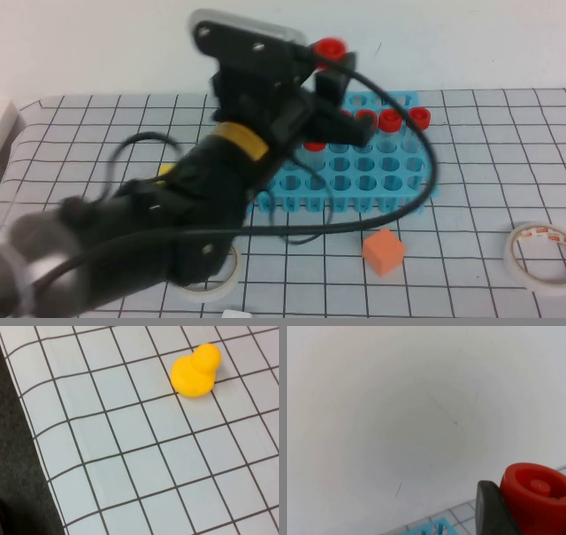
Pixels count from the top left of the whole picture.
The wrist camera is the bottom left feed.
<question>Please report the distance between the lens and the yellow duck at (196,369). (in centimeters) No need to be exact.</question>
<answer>About 38cm.</answer>
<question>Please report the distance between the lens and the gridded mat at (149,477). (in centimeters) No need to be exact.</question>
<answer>About 36cm.</answer>
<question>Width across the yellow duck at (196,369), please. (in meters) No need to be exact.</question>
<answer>It measures about 0.04m.</answer>
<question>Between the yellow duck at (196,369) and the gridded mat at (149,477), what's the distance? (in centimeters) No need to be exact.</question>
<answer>12cm</answer>
